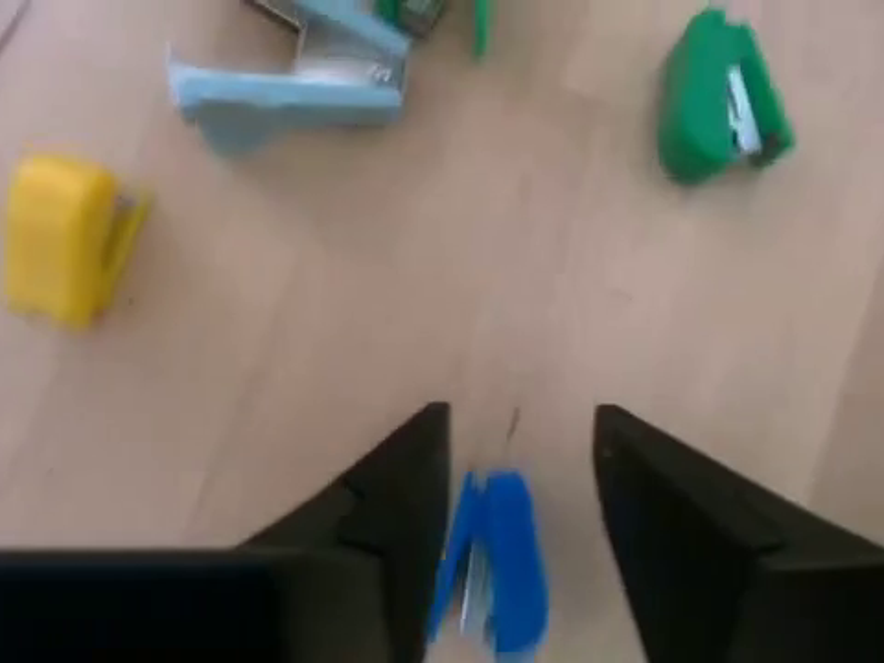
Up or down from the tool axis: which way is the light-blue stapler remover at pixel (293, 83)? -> Up.
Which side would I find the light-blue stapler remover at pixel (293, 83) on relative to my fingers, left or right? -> Left.
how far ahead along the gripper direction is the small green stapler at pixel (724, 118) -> Roughly 5.2cm.
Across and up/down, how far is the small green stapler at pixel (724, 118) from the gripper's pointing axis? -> 4.8cm to the right and 5.3cm up.
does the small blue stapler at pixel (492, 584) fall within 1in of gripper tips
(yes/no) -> No.
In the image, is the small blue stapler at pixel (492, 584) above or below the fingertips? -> Below.
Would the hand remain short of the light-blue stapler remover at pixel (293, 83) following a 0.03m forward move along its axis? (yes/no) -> Yes.
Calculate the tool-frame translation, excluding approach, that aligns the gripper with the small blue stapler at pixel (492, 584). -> 0.6cm to the left and 4.5cm down.
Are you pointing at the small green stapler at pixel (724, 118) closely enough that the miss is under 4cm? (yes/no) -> No.
